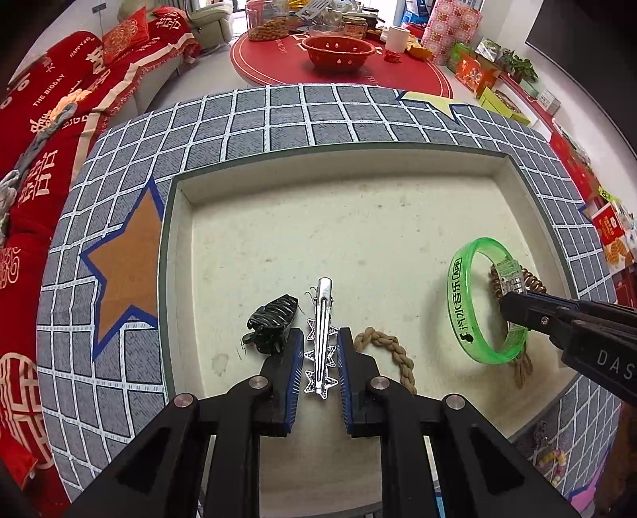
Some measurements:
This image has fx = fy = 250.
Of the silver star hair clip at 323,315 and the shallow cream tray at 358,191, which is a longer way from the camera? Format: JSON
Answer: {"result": "shallow cream tray"}
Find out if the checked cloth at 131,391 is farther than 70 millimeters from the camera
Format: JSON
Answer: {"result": true}
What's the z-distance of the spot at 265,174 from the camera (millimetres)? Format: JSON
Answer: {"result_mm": 153}
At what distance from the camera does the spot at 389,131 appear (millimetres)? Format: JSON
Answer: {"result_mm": 203}
